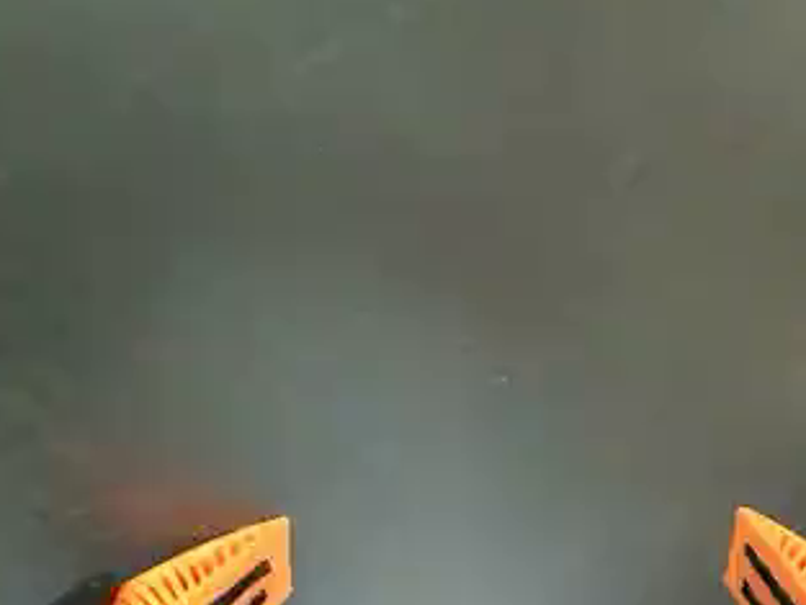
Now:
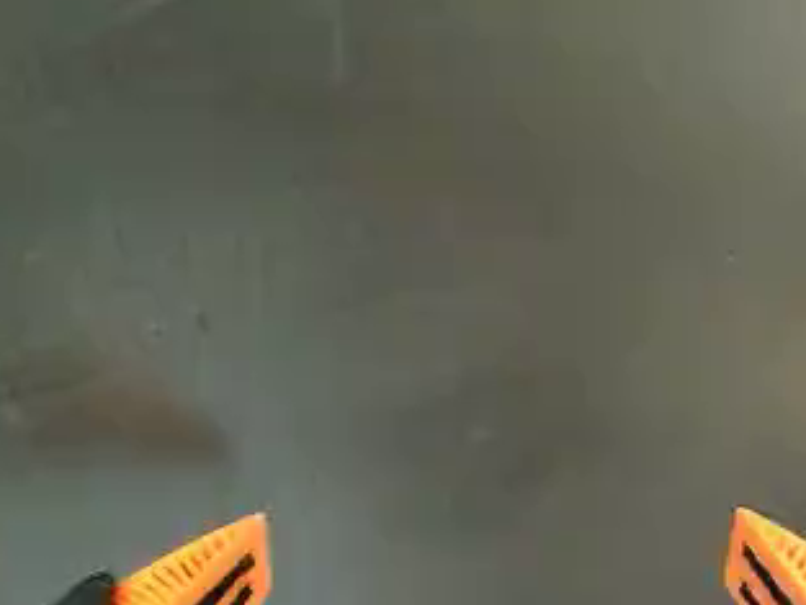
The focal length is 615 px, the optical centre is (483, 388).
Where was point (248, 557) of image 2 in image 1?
moved
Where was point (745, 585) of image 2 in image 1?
on the gripper
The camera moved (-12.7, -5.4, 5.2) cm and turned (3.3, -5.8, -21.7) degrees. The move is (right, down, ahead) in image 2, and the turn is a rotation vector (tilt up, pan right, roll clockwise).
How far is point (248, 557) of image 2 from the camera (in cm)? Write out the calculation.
Same point in image 1: it moved, so can't triangulate
Depth ≈ 17.4 cm
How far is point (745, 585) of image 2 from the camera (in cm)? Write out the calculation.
Same point in image 1: it moves with the camera, so can't triangulate
Depth ≈ 17.1 cm
